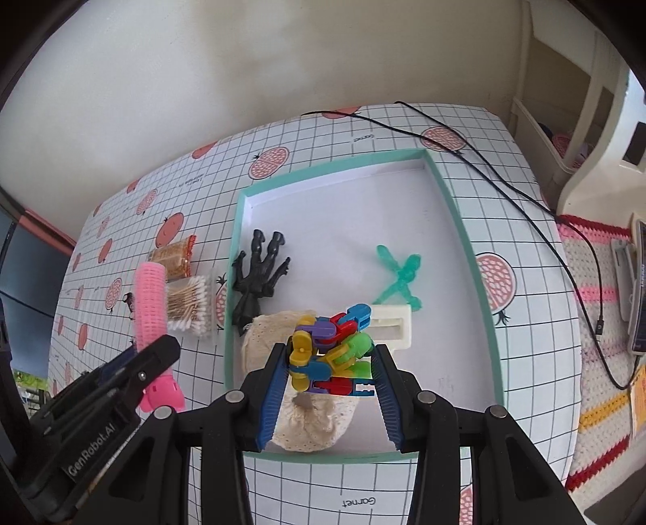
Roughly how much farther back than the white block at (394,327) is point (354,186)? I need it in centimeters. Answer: Roughly 8.7 centimeters farther from the camera.
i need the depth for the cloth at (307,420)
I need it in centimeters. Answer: The depth is 17.5 centimeters.
